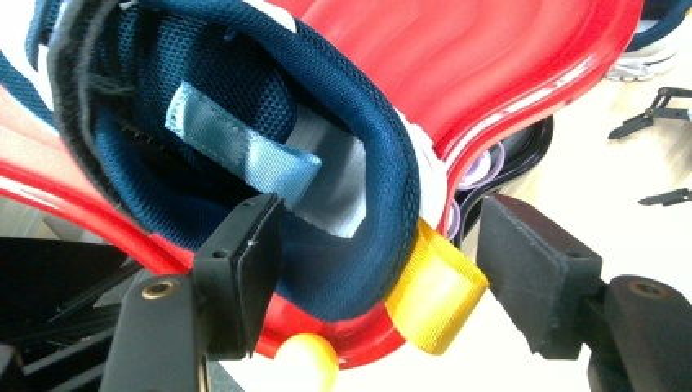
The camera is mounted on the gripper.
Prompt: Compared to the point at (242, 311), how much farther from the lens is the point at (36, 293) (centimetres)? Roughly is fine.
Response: It's 97 cm deeper.

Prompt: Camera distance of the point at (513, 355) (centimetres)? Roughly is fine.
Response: It's 44 cm away.

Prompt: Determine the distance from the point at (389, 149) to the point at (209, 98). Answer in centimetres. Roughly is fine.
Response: It's about 6 cm.

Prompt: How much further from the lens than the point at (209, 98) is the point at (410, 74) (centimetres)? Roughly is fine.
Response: Roughly 6 cm farther from the camera.

